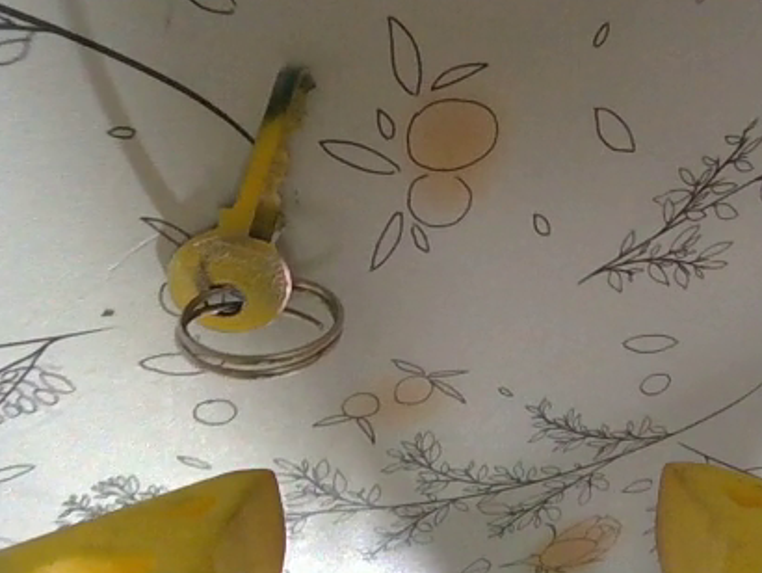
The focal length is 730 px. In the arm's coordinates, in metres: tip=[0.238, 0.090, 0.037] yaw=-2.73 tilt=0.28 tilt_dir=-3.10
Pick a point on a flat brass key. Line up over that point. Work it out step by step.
Flat brass key: pixel (253, 216)
Where the gripper would land: (420, 353)
Offset right in the picture ≈ -0.022 m
Offset up in the picture ≈ 0.032 m
Picture right, in the arm's axes = (cos(yaw), sin(yaw)) = (cos(-2.73), sin(-2.73)) = (-0.916, -0.400)
Picture up, in the arm's axes = (-sin(yaw), cos(yaw)) = (0.400, -0.916)
Move = offset right × picture right + offset up × picture up = -0.022 × (-0.916, -0.400) + 0.032 × (0.400, -0.916) = (0.033, -0.021) m
New position = tip + move = (0.238, 0.090) + (0.033, -0.021) = (0.271, 0.069) m
Distance to move = √(0.033² + (-0.021)²) = 0.039 m
Lined up before the move (within 0.02 m)? 0.039 ≥ 0.02, so no
